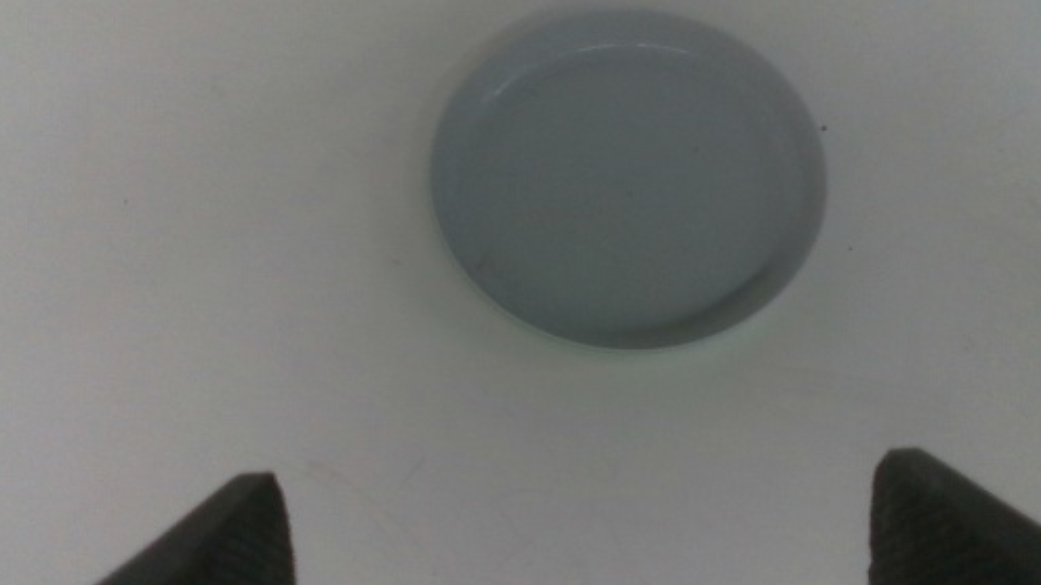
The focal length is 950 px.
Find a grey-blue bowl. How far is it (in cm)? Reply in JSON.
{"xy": [627, 179], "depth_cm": 47.9}
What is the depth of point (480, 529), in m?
0.40
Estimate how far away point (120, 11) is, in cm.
53.4
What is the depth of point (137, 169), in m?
0.48
